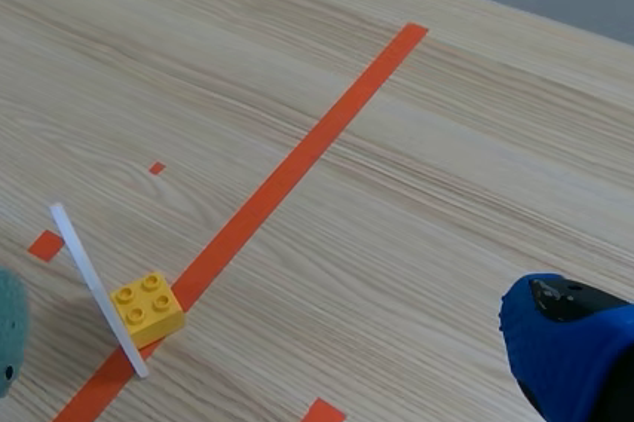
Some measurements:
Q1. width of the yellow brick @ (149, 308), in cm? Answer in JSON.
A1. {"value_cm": 3.0}

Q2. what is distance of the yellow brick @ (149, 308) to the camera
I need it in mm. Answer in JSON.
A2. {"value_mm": 329}

